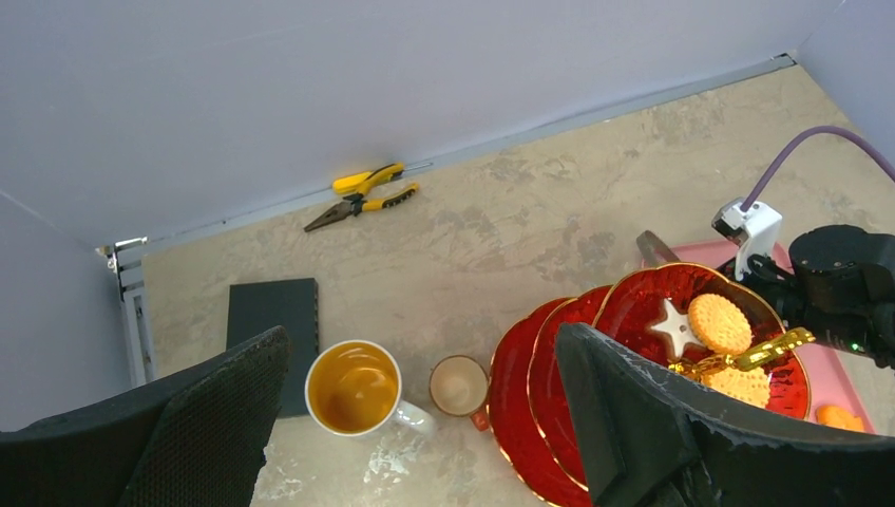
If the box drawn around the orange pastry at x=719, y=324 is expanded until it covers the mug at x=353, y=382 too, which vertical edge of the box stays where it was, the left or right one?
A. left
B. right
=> B
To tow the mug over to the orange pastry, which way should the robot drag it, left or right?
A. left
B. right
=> B
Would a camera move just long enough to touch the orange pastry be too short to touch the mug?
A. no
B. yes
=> B
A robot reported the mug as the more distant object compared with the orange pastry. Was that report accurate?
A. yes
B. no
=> A
